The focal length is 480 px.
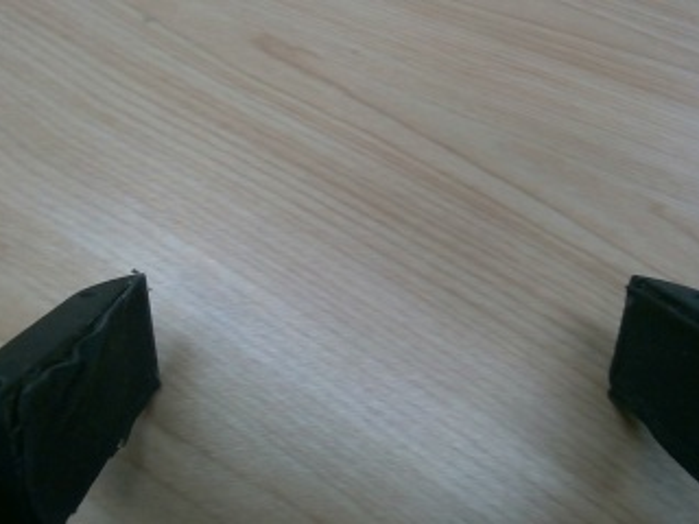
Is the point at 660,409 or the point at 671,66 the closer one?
the point at 660,409

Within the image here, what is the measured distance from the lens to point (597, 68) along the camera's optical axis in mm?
138

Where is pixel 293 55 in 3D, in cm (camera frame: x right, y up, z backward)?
(-1.6, 6.0, -13.8)

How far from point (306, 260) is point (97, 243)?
0.05 m

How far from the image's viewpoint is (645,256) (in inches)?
4.34

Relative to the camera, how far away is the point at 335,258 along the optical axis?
10.8 centimetres

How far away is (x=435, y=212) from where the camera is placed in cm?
11.4

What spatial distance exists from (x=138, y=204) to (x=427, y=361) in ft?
0.25

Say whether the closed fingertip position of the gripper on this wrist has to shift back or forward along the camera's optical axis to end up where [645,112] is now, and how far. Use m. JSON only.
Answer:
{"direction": "forward", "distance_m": 0.018}

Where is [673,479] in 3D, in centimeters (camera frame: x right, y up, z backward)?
(6.1, -4.1, -8.9)

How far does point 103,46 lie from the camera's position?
13.8 centimetres

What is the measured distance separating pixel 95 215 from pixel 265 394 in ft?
0.20

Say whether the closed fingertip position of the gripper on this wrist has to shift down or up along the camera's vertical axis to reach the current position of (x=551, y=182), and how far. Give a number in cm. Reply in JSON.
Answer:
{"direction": "up", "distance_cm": 2.6}

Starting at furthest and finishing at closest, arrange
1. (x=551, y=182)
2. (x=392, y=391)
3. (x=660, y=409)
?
(x=551, y=182)
(x=392, y=391)
(x=660, y=409)

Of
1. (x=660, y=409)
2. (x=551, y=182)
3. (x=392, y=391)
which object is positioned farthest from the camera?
(x=551, y=182)

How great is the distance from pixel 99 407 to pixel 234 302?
0.04 metres

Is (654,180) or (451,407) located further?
(654,180)

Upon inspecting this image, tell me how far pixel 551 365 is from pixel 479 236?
3.2cm

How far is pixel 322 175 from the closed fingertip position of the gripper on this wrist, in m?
0.03

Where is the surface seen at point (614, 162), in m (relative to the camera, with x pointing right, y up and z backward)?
(0.068, 0.026, -0.122)

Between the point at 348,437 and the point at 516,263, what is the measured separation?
54mm

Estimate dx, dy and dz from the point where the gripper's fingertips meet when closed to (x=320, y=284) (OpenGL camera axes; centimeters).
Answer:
(-1.4, 0.1, 0.7)

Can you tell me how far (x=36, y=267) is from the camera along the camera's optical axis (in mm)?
106

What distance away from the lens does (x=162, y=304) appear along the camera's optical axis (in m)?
0.10

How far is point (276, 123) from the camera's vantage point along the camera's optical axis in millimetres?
126

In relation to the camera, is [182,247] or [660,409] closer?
[660,409]

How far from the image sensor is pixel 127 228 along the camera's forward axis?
111 mm
